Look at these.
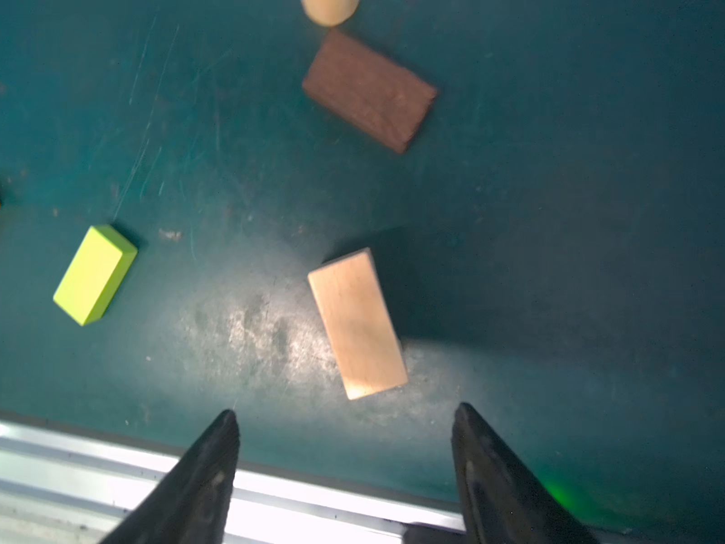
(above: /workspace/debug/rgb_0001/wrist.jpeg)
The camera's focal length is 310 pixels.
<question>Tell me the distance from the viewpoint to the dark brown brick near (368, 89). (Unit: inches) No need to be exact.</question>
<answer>6in.</answer>
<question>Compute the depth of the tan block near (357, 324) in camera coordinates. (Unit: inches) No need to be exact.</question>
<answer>6in.</answer>
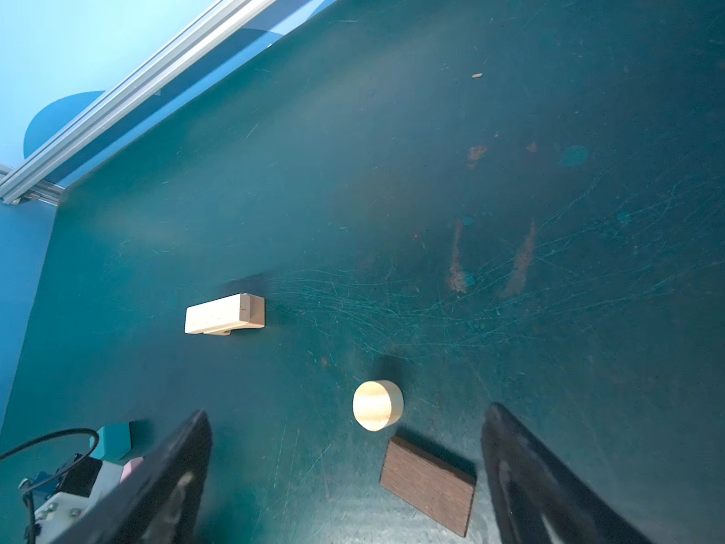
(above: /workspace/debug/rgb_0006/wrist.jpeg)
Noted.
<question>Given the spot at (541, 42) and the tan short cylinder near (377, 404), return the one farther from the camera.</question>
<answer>The spot at (541, 42).</answer>
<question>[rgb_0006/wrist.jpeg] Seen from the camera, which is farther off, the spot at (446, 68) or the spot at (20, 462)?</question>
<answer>The spot at (20, 462).</answer>
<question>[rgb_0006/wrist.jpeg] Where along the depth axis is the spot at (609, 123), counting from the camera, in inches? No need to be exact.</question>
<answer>9in.</answer>
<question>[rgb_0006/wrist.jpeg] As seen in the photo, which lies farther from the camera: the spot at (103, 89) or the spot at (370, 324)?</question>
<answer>The spot at (103, 89).</answer>
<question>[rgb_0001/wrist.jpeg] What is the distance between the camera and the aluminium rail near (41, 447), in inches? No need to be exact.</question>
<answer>8in.</answer>
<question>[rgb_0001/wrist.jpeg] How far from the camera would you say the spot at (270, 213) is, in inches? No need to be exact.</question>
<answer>7in.</answer>
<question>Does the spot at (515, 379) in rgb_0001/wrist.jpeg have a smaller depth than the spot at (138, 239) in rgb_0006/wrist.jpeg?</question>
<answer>Yes.</answer>
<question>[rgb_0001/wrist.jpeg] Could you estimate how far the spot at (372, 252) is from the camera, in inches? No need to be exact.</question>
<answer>7in.</answer>
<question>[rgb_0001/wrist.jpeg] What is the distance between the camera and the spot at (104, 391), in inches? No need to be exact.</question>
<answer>7in.</answer>
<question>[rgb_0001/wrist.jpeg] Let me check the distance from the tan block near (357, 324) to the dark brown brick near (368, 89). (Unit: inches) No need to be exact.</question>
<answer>4in.</answer>
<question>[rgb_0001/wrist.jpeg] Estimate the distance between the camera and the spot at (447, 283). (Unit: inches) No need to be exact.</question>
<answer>7in.</answer>
